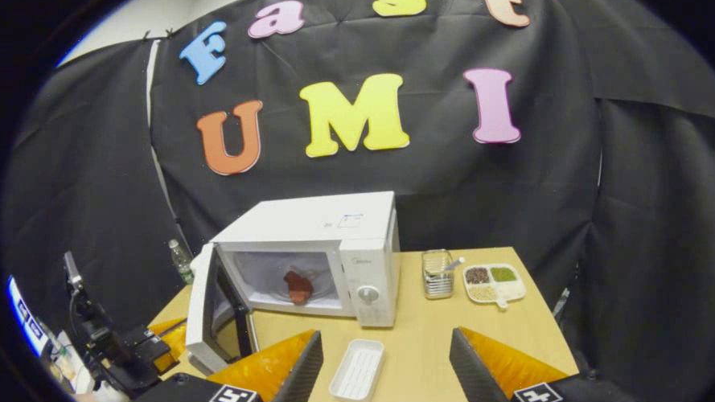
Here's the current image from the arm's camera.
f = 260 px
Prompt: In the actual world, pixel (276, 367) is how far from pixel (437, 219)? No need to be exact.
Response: 88 centimetres.

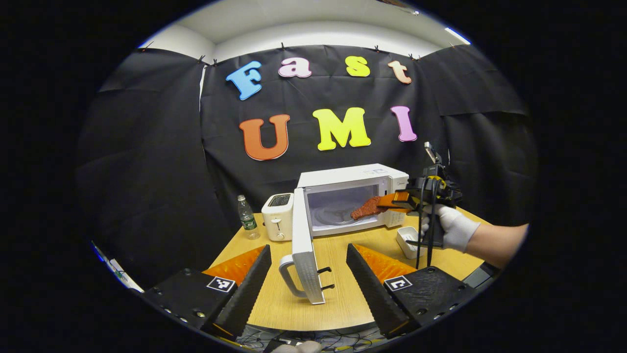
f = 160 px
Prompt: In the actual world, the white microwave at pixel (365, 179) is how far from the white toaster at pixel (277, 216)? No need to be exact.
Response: 34 centimetres.

